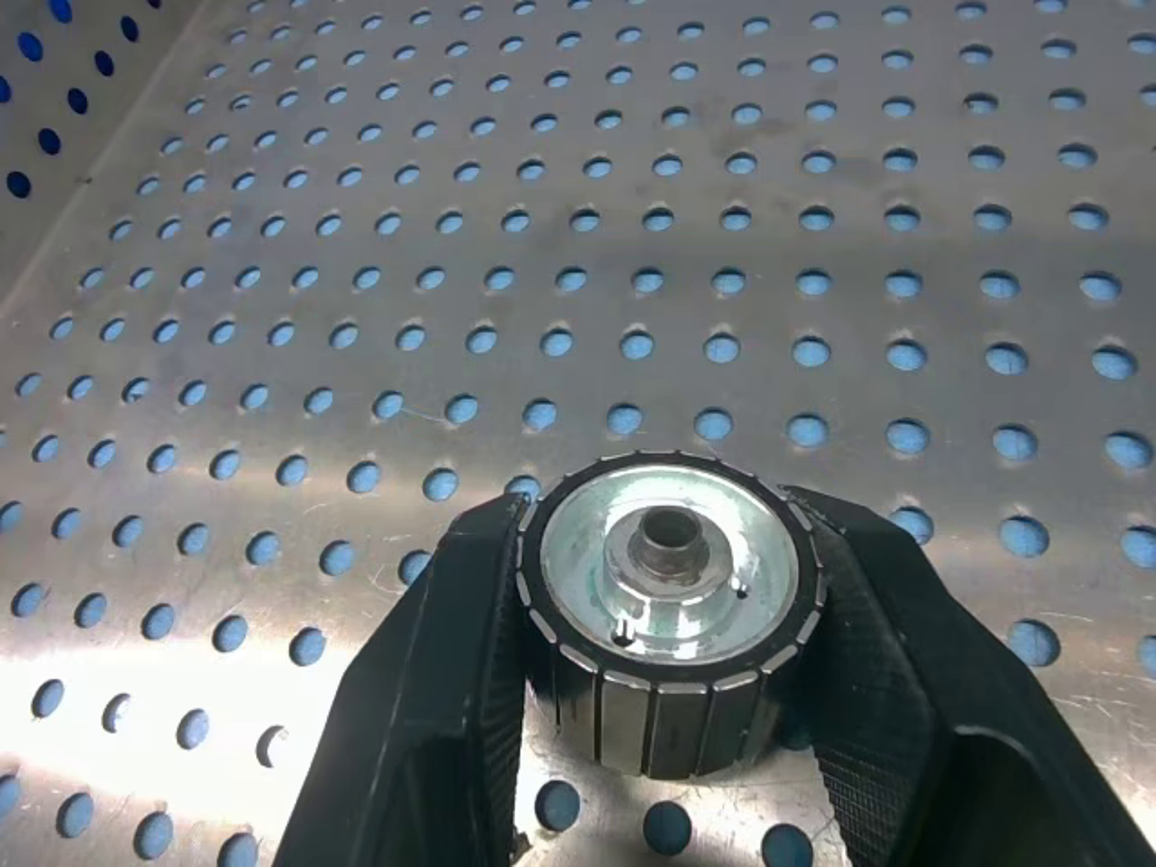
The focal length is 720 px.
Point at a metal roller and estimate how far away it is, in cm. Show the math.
Location: (672, 591)
Edges: (653, 453), (698, 775)
Span in pixels = √((698 − 653)² + (775 − 453)²) = 325 px
Physical span ≈ 3.8 cm
Distance from the camera = focal length × physical span ÷ span in pixels = 720 × 3.8 ÷ 325 = 8.4 cm
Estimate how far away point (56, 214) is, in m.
0.19
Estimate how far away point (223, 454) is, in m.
0.14
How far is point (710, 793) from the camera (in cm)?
9.7
